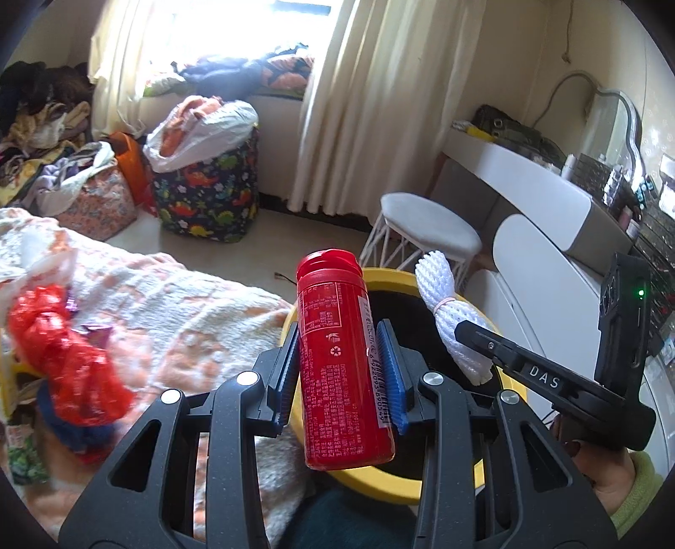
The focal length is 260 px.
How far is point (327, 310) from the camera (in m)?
0.101
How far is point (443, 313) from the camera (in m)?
0.216
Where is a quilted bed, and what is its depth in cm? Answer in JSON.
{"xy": [181, 313], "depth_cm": 22.1}
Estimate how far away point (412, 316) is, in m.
0.336
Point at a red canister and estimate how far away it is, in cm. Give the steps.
Pixel: (338, 359)
Endpoints: (301, 365), (377, 354)
Size in pixels = √((377 − 301)² + (365 − 354)²) = 77 px
True size ≈ 2.9 cm
Depth = focal length × true size ÷ size in pixels = 260 × 2.9 ÷ 77 = 9.8 cm
